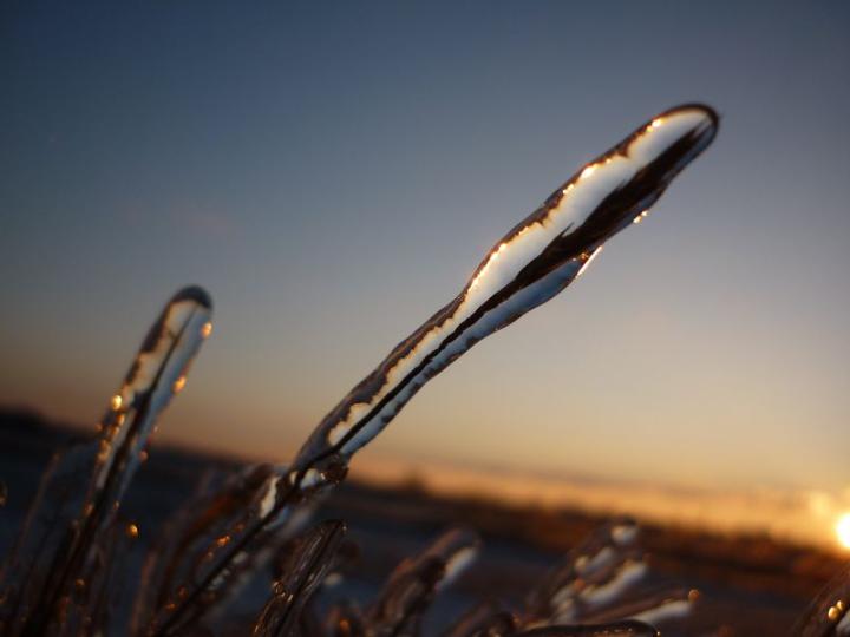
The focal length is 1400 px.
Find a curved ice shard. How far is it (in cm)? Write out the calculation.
Pixel: (522, 270)
Edges: (295, 468), (710, 107)
Span in the image = √((710 - 295)² + (468 - 107)²) = 550 px
Actual span ≈ 7.0 cm
Depth = focal length · actual span / span in the image = 1400 · 7.0 / 550 = 17.8 cm
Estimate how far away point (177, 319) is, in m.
0.21
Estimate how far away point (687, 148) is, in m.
0.17
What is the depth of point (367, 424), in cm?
19.3
